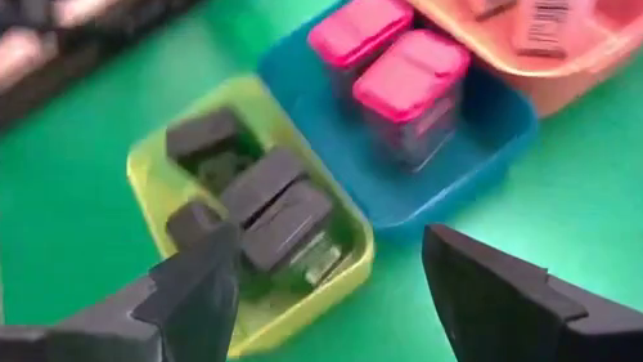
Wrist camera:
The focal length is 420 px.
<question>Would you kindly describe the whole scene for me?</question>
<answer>Three trays in yellow, blue and orange sit on a green surface, each holding small items. The yellow one has several dark-topped containers, and the blue one has two with bright pink lids. Two dark gripper fingers reach in from the bottom edge.</answer>
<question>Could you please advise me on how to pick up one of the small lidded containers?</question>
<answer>Grip it gently by its sides and keep it upright, in case the lid is loose.</answer>
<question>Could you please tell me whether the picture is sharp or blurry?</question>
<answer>Rather blurry.</answer>
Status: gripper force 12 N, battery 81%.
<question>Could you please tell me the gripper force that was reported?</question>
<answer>12 N.</answer>
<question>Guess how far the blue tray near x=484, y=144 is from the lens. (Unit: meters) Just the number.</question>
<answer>0.336</answer>
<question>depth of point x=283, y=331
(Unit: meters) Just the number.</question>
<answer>0.282</answer>
